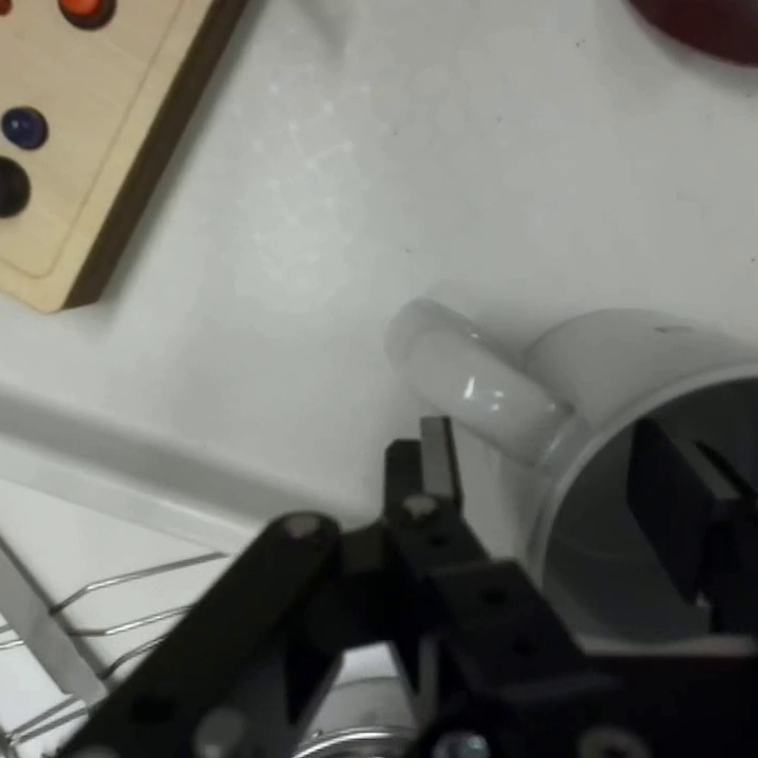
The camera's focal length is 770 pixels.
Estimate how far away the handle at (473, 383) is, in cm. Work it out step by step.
Actual span ≈ 1.6 cm
Edges: (448, 414), (497, 355)
Span in the image = √((497 − 448)² + (414 − 355)²) = 77 px
Distance = focal length × actual span / span in the image = 770 × 1.6 / 77 = 16.0 cm
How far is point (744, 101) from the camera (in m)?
0.218
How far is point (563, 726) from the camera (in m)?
0.075
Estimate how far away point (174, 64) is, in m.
0.196
